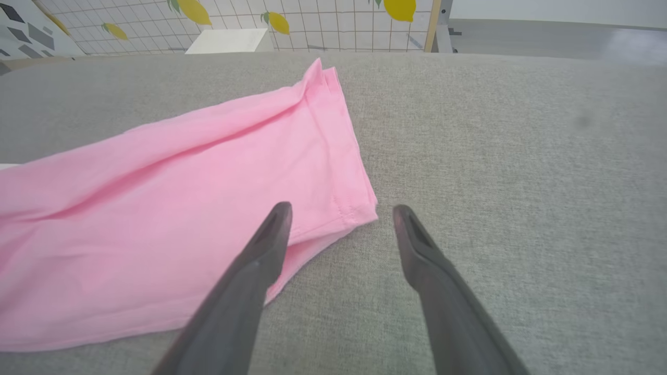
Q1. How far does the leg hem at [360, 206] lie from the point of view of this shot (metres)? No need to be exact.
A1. 0.16

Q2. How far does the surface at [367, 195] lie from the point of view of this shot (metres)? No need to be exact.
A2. 0.16

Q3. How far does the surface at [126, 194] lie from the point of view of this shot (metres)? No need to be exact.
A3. 0.16

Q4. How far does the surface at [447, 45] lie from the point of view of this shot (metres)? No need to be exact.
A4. 0.73

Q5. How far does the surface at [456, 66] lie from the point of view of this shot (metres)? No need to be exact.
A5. 0.25

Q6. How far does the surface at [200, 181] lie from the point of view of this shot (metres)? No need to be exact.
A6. 0.17

